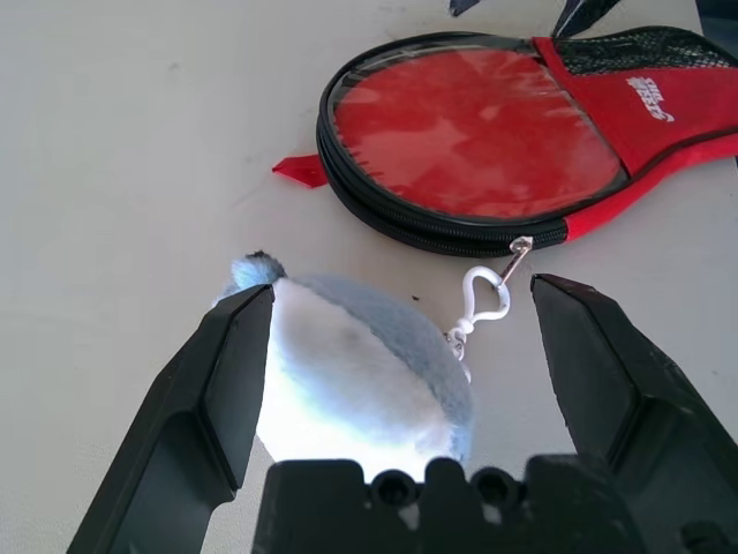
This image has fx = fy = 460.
the spot at x=605, y=347 z-depth:
9 cm
additional distance the spot at x=406, y=231 beyond the spot at x=588, y=321:
15 cm
camera depth of the fuzzy grey-white rounded pouch located at x=358, y=375:
14 cm
dist the fuzzy grey-white rounded pouch located at x=358, y=375 to the spot at x=605, y=230:
19 cm
